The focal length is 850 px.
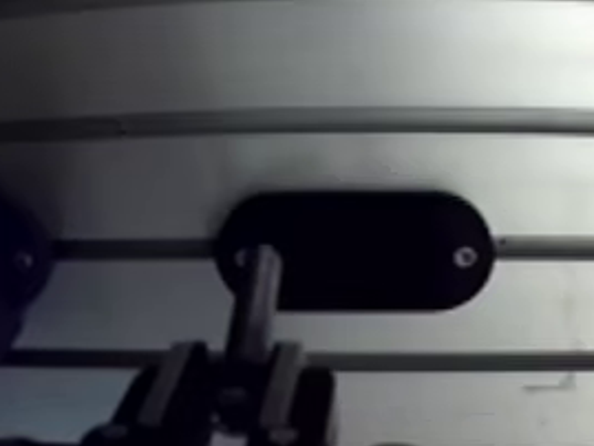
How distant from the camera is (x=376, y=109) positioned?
0.307m

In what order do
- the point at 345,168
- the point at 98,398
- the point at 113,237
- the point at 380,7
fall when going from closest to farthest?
the point at 380,7, the point at 345,168, the point at 113,237, the point at 98,398

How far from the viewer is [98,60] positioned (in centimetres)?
30.8

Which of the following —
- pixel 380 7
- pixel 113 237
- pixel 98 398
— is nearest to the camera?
pixel 380 7

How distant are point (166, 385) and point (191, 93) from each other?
0.567 ft

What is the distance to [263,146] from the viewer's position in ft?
1.030

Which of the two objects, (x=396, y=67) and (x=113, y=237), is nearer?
(x=396, y=67)

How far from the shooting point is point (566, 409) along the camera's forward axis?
0.339 metres

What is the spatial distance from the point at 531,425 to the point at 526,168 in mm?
114

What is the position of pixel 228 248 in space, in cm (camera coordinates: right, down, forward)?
(-2.6, 0.9, 31.9)

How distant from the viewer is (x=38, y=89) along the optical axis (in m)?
0.315

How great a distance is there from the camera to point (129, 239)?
13.38 inches

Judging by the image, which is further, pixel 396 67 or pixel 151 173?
pixel 151 173

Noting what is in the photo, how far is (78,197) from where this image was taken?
0.329 metres

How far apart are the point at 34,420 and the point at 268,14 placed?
0.692ft

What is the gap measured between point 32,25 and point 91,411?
170 mm

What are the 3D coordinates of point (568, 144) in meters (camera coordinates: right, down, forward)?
(0.099, -0.030, 0.300)

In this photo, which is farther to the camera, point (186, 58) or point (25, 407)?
point (25, 407)

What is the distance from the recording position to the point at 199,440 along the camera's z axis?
0.161 metres

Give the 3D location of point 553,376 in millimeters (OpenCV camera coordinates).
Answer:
(105, 63, 334)

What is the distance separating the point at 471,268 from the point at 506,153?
0.044m

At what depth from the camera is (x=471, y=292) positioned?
1.014 ft

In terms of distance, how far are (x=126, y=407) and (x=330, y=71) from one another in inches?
6.84
